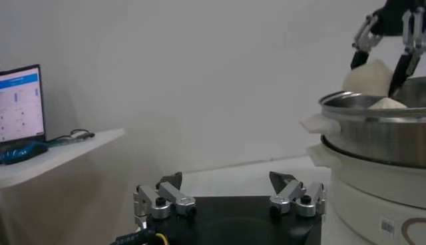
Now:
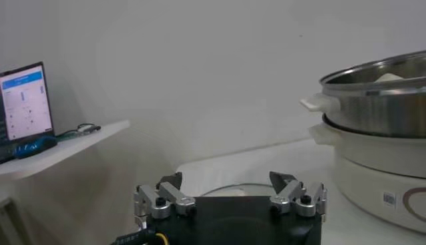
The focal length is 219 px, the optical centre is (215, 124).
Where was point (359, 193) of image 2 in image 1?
[356, 218]
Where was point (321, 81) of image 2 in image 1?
[320, 102]
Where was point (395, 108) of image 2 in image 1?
[395, 136]
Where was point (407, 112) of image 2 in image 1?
[407, 141]
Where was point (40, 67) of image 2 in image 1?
[36, 69]
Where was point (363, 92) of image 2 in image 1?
[363, 118]
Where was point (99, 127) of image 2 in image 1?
[93, 134]
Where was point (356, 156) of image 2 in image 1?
[354, 181]
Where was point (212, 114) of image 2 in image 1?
[209, 126]
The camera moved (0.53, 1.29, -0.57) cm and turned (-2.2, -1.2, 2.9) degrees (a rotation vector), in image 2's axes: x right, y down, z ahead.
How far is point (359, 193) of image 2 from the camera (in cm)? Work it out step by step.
In image 1: (356, 218)
Lens distortion: small
Corrected for the turn = (356, 218) rotated by (2.2, 1.2, -2.9) degrees = (365, 202)
Shift in y = 202 − 193 = 9 px, too small to triangulate
Depth by eye ≈ 35.0 cm
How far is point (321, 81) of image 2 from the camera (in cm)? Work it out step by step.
In image 1: (320, 102)
Lens distortion: small
Corrected for the turn = (320, 102) rotated by (2.2, 1.2, -2.9) degrees = (325, 88)
Shift in y = 88 − 81 = 7 px, too small to triangulate
Depth by eye ≈ 41.4 cm
